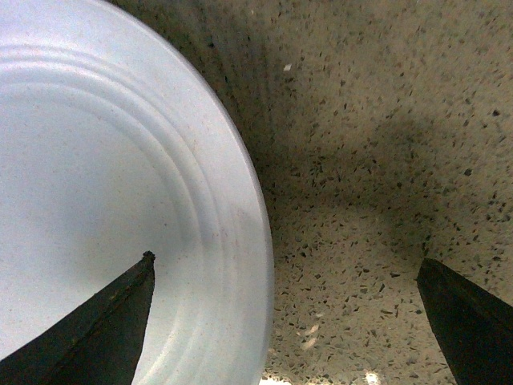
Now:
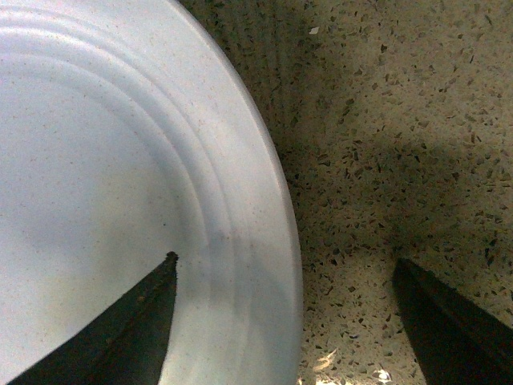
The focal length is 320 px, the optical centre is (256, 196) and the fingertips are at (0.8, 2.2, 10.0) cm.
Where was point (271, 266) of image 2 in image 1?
[251, 258]
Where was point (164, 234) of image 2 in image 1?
[165, 232]
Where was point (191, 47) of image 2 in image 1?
[188, 83]
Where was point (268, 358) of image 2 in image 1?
[248, 332]
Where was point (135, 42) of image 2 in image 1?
[143, 78]
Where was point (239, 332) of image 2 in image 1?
[225, 312]
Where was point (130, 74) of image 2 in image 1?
[137, 102]
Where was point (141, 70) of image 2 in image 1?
[147, 99]
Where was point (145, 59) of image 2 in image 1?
[151, 91]
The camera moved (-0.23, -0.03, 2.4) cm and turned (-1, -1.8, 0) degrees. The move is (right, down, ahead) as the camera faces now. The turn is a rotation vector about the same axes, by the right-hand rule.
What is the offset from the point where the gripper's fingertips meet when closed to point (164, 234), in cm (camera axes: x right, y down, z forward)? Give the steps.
Match in image 1: (165, 232)
Lens distortion: small
Without the rotation = (165, 232) rotated by (1, 1.8, 0) degrees = (176, 226)
Disparity in x = 176 - 164 = 12 px
Pixels from centre = 176 - 256 = -80 px
Depth = (focal length × move right - pixels from centre × move ahead) / disparity = (320 × (-0.23) - (-80) × 2.4) / 12 = (-73.6 - (-192)) / 12 = 118.4 / 12 = 9.9 cm
Right of the camera = (x - centre x) × depth / focal length = (164 - 256) × 9.9 / 320 = -2.8 cm
Down from the camera = (y - centre y) × depth / focal length = (234 - 196) × 9.9 / 320 = 1.2 cm
From the fingertips = (right, down, depth) - fingertips = (-2.8, 1.2, 9.9) - (0.8, 2.2, 10.0) = (-3.6, -1.0, -0.1) cm
Is that point where the fingertips would close? maybe
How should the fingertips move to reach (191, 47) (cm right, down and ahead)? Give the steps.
Match in image 1: (188, 83)
Lens distortion: small
Without the rotation = (188, 83) rotated by (1, 1.8, 0) degrees = (198, 77)
Disparity in y = 77 - 47 = 30 px
Pixels from centre = 77 - 196 = -119 px
Depth = (focal length × move down - pixels from centre × move ahead) / disparity = (320 × (-0.03) - (-119) × 2.4) / 30 = (-9.6 - (-285.6)) / 30 = 276 / 30 = 9.2 cm
Right of the camera = (x - centre x) × depth / focal length = (191 - 256) × 9.2 / 320 = -1.9 cm
Down from the camera = (y - centre y) × depth / focal length = (47 - 196) × 9.2 / 320 = -4.3 cm
From the fingertips = (right, down, depth) - fingertips = (-1.9, -4.3, 9.2) - (0.8, 2.2, 10.0) = (-2.7, -6.5, -0.8) cm
Is that point where the fingertips would close? no
